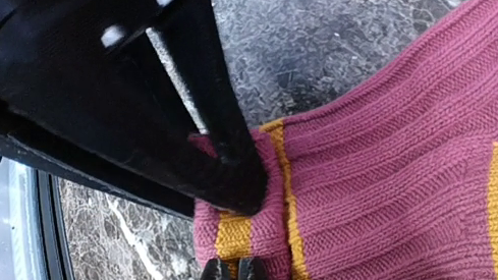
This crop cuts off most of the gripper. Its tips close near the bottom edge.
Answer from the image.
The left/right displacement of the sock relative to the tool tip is 4.5 centimetres to the right.
